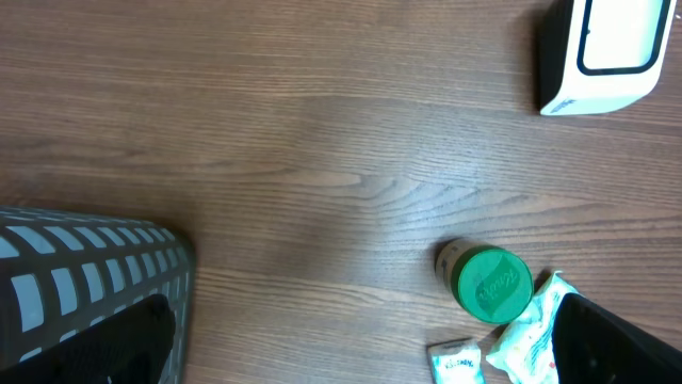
How far is the packet at (453, 355) in front of your fingers, counting only the direction they point? (Unit: cm)
Answer: 17.3 cm
How far is the grey basket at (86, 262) from my fingertips? (Unit: cm)
Answer: 18.2 cm
In order to align with the jar lid, should the arm translate left or right?
Answer: right
how far left right up down to get on the packet at (453, 355)
(Unit: cm)
Answer: right: 11.5 cm; down: 23.3 cm
How far ahead of the fingertips, along the gripper's axis, is the jar lid? (Unit: cm)
Answer: 16.1 cm
